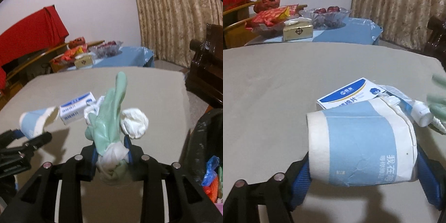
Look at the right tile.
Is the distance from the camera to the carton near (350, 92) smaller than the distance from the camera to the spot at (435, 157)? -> No.
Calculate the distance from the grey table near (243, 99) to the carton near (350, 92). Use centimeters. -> 23.2 centimeters.
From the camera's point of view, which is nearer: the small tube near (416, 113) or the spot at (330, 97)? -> The small tube near (416, 113).
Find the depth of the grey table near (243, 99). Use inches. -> 11.1 inches.
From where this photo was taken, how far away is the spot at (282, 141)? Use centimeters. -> 21.0 centimeters.
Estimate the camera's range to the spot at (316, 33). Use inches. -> 23.2 inches.
